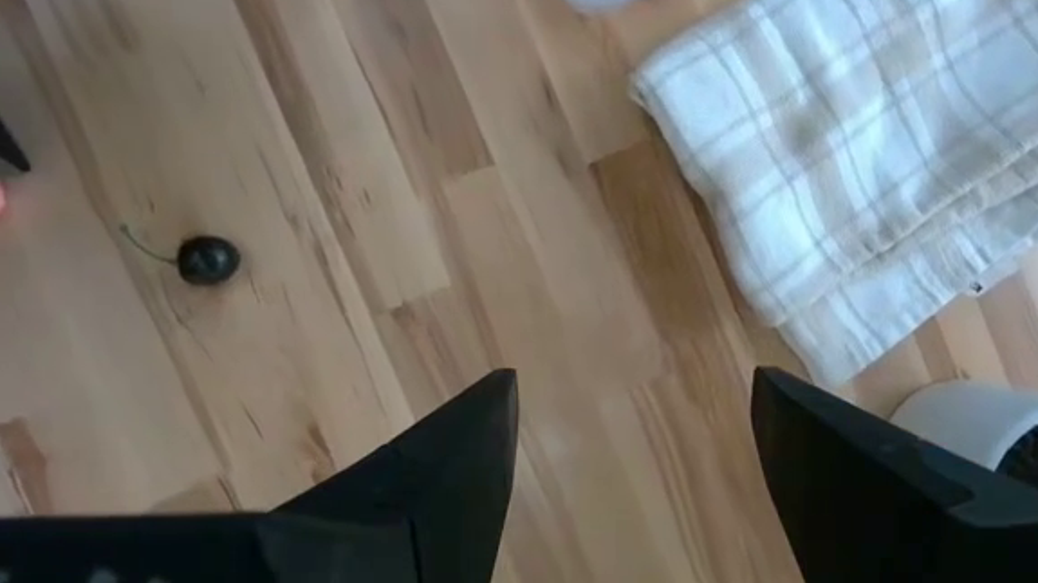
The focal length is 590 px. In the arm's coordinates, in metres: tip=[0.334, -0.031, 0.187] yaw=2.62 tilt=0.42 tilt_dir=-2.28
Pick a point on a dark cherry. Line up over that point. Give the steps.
Dark cherry: at (208, 260)
Spot straight below the gripper: (578, 349)
Error right in the picture ≈ -0.173 m
Error up in the picture ≈ 0.042 m
Picture right, in the arm's axes = (cos(yaw), sin(yaw)) = (cos(2.62), sin(2.62)) = (-0.867, 0.498)
Picture up, in the arm's axes = (-sin(yaw), cos(yaw)) = (-0.498, -0.867)
Move = error right × picture right + error up × picture up = -0.173 × (-0.867, 0.498) + 0.042 × (-0.498, -0.867) = (0.129, -0.123) m
Target = tip + move = (0.334, -0.031) + (0.129, -0.123) = (0.463, -0.154) m
Length of the move = √(0.129² + (-0.123)²) = 0.178 m
Lined up to begin with (within 0.02 m)? 0.178 ≥ 0.02, so no
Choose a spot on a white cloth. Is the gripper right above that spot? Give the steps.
White cloth: at (903, 109)
Spot straight below the gripper: (578, 349)
Error right in the picture ≈ 0.167 m
Error up in the picture ≈ 0.126 m
Picture right, in the arm's axes = (cos(yaw), sin(yaw)) = (cos(2.62), sin(2.62)) = (-0.867, 0.498)
Picture up, in the arm's axes = (-sin(yaw), cos(yaw)) = (-0.498, -0.867)
Move = error right × picture right + error up × picture up = 0.167 × (-0.867, 0.498) + 0.126 × (-0.498, -0.867) = (-0.208, -0.026) m
Target = tip + move = (0.334, -0.031) + (-0.208, -0.026) = (0.126, -0.057) m
Length of the move = √((-0.208)² + (-0.026)²) = 0.210 m
Lined up (within 0.02 m)? 0.210 ≥ 0.02, so no
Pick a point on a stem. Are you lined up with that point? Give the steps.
Stem: at (125, 228)
Spot straight below the gripper: (578, 349)
Error right in the picture ≈ -0.222 m
Error up in the picture ≈ 0.059 m
Picture right, in the arm's axes = (cos(yaw), sin(yaw)) = (cos(2.62), sin(2.62)) = (-0.867, 0.498)
Picture up, in the arm's axes = (-sin(yaw), cos(yaw)) = (-0.498, -0.867)
Move = error right × picture right + error up × picture up = -0.222 × (-0.867, 0.498) + 0.059 × (-0.498, -0.867) = (0.163, -0.162) m
Target = tip + move = (0.334, -0.031) + (0.163, -0.162) = (0.497, -0.193) m
Length of the move = √(0.163² + (-0.162)²) = 0.230 m
Lined up (within 0.02 m)? 0.230 ≥ 0.02, so no
